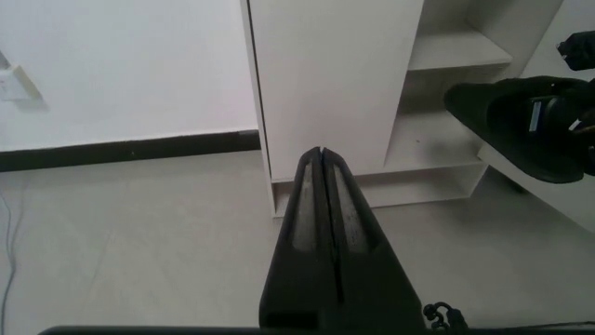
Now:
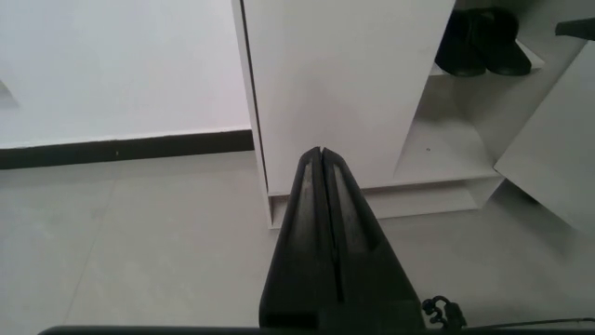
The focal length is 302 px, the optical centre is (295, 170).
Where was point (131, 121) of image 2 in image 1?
[146, 122]
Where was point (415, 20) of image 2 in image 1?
[391, 19]
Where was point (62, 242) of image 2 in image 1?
[83, 233]
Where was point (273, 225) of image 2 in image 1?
[277, 214]
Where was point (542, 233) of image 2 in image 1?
[527, 217]
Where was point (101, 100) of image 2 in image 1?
[120, 104]
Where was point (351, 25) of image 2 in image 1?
[339, 24]
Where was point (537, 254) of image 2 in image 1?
[523, 236]
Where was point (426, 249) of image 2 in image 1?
[419, 234]
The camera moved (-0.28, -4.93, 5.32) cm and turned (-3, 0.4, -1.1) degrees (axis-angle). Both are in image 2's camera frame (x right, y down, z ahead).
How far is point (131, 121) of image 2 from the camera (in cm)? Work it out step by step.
In image 1: (146, 122)
Lens distortion: small
Without the rotation = (146, 122) rotated by (3, -0.4, 1.1) degrees = (143, 103)
Disparity in y = 103 - 121 = -18 px
Pixels from centre = 103 - 170 = -67 px
Depth = (focal length × move down - pixels from centre × move ahead) / disparity = (302 × (-4.93) - (-67) × 5.32) / (-18) = (-1488.86 - (-356.44)) / (-18) = -1132.42 / (-18) = 62.9 cm
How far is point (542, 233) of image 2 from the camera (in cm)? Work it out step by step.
In image 1: (527, 217)
Lens distortion: too large to triangulate
Estimated depth ≈ 59.7 cm
